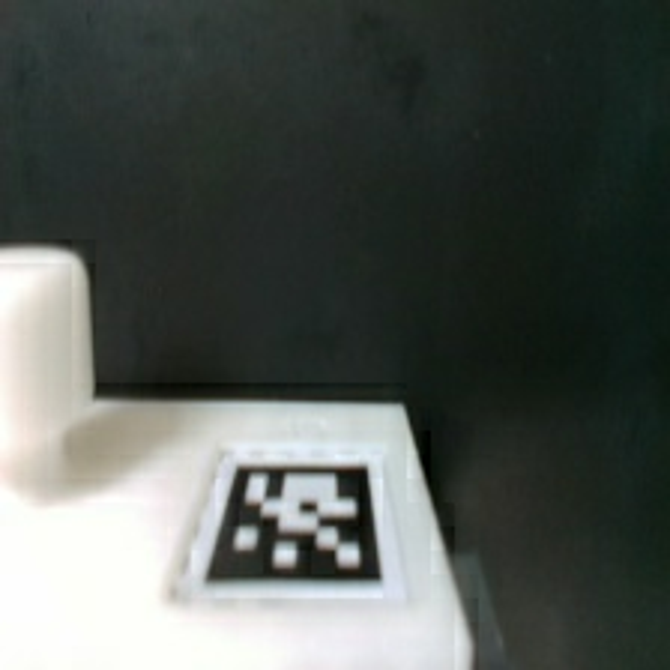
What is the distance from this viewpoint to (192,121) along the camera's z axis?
0.277 ft

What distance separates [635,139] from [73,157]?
100mm

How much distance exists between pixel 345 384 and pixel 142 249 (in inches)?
1.59

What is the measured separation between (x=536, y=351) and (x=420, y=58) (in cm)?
3.7

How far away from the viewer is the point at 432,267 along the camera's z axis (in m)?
0.087

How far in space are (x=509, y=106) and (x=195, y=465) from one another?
0.204ft

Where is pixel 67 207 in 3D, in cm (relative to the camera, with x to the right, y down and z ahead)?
(-5.0, -1.3, 8.7)

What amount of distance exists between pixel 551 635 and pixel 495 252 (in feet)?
0.153

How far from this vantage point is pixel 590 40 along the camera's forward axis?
0.265 ft

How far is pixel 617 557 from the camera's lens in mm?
94

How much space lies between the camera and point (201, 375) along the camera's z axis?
0.299 ft

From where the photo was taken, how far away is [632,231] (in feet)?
0.279

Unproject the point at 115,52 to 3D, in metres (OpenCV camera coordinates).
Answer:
(-0.039, -0.027, 0.083)

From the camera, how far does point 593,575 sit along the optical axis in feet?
0.310

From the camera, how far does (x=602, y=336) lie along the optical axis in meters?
0.088

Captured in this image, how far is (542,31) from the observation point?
0.081 m

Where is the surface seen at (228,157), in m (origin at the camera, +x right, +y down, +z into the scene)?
(-0.020, -0.018, 0.085)

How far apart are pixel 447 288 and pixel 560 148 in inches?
0.93
